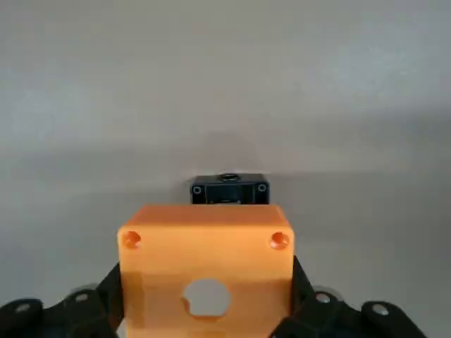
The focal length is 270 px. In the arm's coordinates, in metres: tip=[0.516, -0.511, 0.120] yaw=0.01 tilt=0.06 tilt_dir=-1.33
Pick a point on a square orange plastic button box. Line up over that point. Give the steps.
Square orange plastic button box: at (206, 266)
Where the gripper would land: (218, 200)
Offset right in the picture: about 0.000 m
Offset up in the picture: about 0.017 m, ignoring height (the point only appears below the landing spot because of the viewpoint)
Picture right, in the arm's axes = (cos(yaw), sin(yaw)) = (cos(0.01), sin(0.01)) = (1.000, 0.010)
Picture up, in the arm's axes = (-sin(yaw), cos(yaw)) = (-0.010, 1.000)
Move = offset right * picture right + offset up * picture up = 0.000 * (1.000, 0.010) + 0.017 * (-0.010, 1.000) = (0.000, 0.017) m
Target = tip + move = (0.516, -0.511) + (0.000, 0.017) = (0.516, -0.494) m
Length of the move = sqrt(0.000^2 + 0.017^2) = 0.017 m
Lined up to begin with (within 0.02 m)? 0.017 < 0.02, so yes
